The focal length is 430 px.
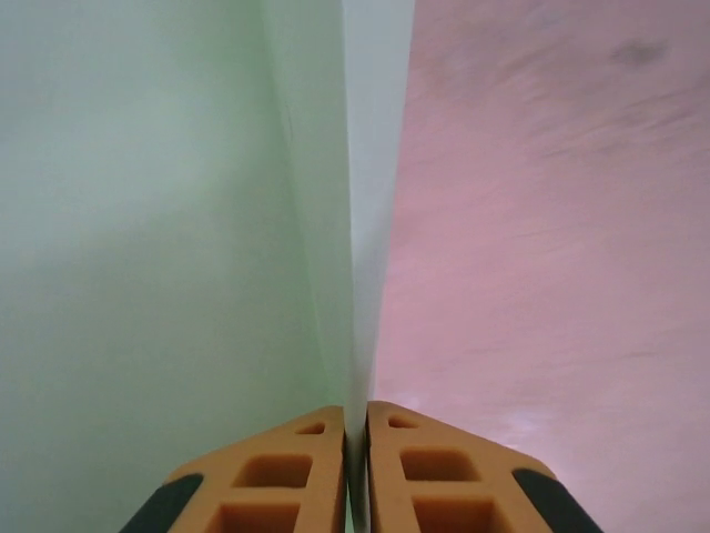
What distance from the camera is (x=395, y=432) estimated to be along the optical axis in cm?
7.6

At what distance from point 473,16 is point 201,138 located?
196 mm

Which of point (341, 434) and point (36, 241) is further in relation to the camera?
point (36, 241)

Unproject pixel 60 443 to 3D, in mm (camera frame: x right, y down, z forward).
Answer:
(-149, 93, 220)

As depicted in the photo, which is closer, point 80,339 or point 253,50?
point 80,339

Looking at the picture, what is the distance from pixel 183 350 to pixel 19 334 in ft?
0.271

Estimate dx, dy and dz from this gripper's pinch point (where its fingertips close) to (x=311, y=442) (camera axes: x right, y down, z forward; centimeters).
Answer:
(-0.7, -0.4, -2.1)

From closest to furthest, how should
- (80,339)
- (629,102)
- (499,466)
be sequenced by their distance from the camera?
1. (499,466)
2. (80,339)
3. (629,102)

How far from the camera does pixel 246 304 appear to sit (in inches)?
9.48

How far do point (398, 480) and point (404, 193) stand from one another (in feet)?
0.709

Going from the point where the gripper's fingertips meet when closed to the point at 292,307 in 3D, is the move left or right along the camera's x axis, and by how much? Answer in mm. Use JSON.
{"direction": "left", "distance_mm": 34}

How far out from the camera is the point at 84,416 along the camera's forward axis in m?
0.224

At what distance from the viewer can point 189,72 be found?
0.250 metres

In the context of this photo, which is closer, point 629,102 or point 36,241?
point 36,241

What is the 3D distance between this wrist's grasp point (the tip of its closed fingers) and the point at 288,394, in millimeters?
155

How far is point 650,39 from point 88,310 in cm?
40.6

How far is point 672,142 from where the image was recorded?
296mm

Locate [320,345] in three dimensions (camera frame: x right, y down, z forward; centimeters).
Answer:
(-1.7, 4.7, 24.6)

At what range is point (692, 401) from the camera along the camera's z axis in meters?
0.273

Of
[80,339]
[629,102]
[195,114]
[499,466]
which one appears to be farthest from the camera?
[629,102]

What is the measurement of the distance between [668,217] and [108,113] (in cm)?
35.8

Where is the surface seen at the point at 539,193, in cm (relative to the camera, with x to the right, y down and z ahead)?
(12.2, -4.5, 27.7)

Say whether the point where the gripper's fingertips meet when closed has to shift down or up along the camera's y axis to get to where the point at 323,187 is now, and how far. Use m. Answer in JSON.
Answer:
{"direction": "up", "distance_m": 0.080}

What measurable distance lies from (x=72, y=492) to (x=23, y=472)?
0.025 meters

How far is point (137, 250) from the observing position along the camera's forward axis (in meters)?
0.236

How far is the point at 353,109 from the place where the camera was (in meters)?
0.272

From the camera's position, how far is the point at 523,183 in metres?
0.276
